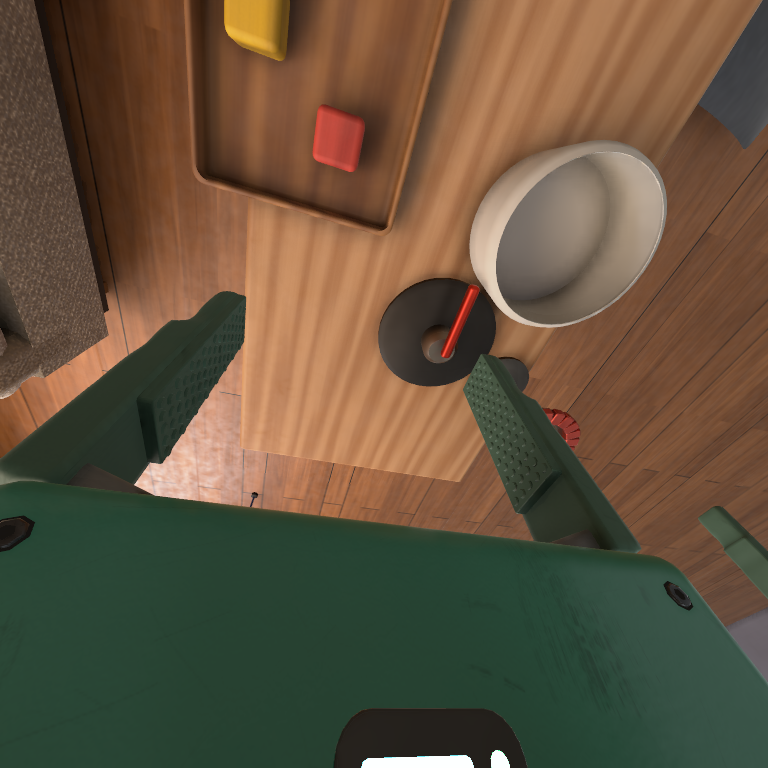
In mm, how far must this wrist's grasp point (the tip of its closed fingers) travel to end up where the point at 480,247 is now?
354

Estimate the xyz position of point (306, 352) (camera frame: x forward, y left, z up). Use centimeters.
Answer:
(58.7, 14.2, 5.8)

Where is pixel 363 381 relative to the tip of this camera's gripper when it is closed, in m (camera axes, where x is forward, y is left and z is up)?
(0.484, 0.032, -0.011)

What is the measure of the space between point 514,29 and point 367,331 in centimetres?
41.2

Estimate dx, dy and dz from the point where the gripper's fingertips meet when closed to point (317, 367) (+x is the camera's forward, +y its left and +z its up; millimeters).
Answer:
(461, 118, 15)

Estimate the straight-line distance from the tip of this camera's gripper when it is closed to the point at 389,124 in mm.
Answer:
403

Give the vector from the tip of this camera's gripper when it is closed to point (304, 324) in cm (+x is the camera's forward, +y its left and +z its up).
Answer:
(41.1, 13.0, 8.7)

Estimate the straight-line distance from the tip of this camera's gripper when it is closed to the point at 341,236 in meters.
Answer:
0.40

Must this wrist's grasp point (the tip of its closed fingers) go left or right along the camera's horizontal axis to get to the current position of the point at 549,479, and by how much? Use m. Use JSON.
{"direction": "right", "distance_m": 0.057}

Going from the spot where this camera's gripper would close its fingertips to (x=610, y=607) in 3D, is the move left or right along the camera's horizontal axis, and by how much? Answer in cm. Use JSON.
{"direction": "right", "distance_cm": 4.2}

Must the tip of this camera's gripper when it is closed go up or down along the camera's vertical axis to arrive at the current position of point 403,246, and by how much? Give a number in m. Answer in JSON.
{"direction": "up", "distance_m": 0.195}

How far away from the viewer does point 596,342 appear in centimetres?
152.1

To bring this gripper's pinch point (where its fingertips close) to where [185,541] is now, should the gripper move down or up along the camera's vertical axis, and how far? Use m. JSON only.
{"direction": "down", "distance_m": 0.036}

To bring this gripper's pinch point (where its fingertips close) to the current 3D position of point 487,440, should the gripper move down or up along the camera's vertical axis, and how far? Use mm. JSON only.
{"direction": "down", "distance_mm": 39}

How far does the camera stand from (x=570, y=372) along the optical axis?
1614mm

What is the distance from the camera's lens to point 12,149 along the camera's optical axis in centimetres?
76.8

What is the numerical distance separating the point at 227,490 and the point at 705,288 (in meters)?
2.70

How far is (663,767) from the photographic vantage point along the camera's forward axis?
0.113ft

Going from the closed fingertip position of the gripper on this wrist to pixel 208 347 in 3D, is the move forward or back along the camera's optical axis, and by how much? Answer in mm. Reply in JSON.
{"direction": "back", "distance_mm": 46}

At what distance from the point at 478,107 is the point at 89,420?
520 mm
